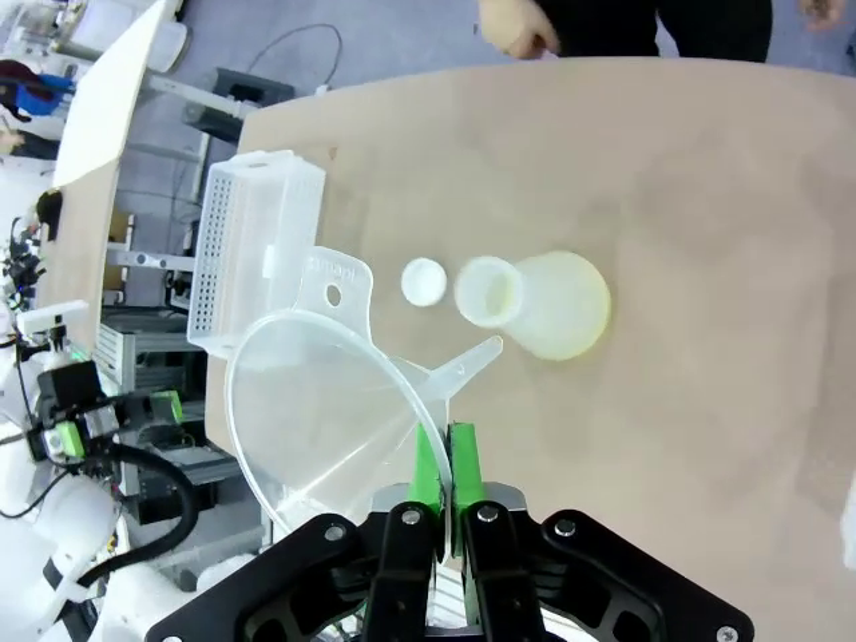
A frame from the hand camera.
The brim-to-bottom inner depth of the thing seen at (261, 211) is 0.072 m.
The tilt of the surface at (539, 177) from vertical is 90°.
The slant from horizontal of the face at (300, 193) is 85°.
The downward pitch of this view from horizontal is 56°.
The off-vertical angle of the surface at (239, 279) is 80°.
